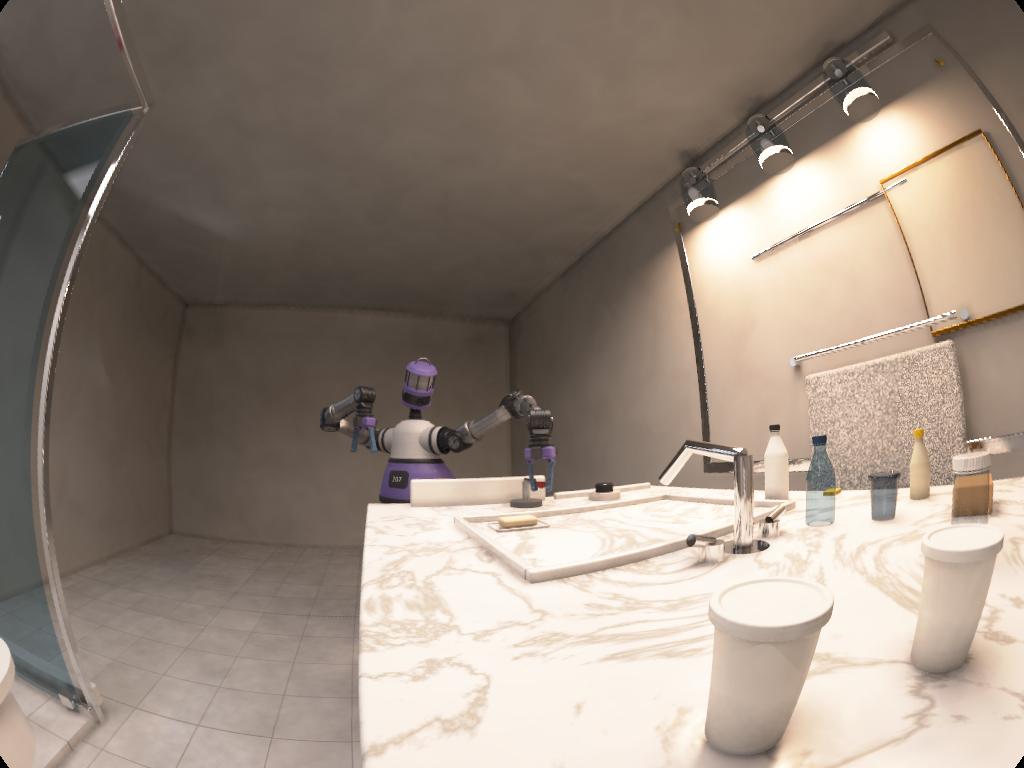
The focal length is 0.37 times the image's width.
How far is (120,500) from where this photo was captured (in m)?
1.934

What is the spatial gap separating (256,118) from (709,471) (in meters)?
2.904

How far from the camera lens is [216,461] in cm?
314.7

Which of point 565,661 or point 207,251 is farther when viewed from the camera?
point 207,251

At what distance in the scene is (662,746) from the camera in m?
0.142

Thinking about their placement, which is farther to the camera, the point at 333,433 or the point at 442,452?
the point at 333,433

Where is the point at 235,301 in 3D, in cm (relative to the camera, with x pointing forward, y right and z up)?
(339.4, -306.9, 91.6)

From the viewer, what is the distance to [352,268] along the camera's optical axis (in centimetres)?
303.9

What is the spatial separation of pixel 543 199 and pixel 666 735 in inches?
99.39

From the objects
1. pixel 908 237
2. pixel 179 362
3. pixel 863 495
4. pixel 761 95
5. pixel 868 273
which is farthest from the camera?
pixel 179 362

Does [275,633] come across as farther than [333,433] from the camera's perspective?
No

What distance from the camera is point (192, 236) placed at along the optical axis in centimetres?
209.2

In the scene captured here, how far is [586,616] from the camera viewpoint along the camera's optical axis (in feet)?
1.191

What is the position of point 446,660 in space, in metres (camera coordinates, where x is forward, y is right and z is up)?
(0.272, -0.058, -0.244)

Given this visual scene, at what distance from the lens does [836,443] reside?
1.010m

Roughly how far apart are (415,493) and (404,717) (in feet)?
3.536

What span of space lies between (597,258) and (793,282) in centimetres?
168.4

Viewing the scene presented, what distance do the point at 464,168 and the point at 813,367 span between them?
6.628 feet

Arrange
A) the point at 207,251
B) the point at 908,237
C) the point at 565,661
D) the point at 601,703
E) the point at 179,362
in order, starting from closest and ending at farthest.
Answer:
the point at 601,703, the point at 565,661, the point at 908,237, the point at 207,251, the point at 179,362

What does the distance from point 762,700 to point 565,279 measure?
3.347 meters

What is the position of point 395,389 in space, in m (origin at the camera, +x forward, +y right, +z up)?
(4.004, -1.262, -0.060)

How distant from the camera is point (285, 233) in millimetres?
2355

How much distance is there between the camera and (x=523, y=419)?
13.268 feet
